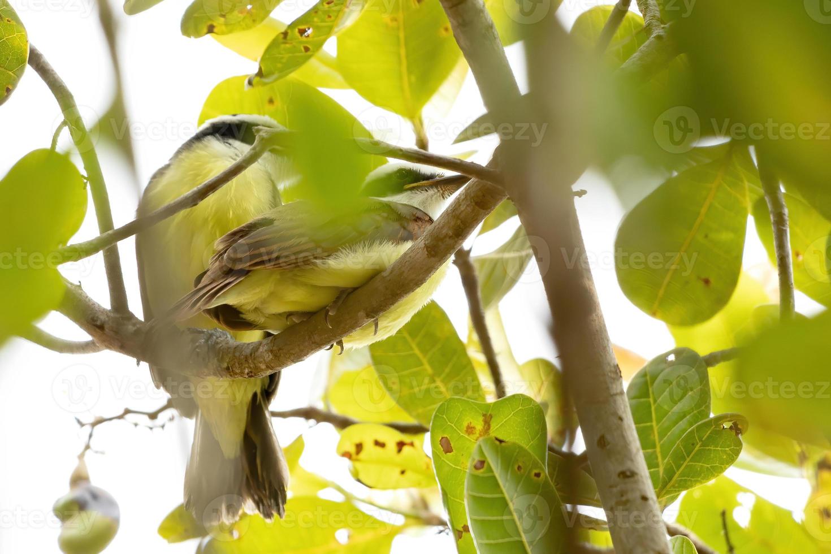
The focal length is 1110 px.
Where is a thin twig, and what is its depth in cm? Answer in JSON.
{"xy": [91, 173], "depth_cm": 45.8}
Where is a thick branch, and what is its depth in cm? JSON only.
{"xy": [302, 333], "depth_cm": 48.7}
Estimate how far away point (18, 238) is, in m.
0.244
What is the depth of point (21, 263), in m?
0.242
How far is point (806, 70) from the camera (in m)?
0.219
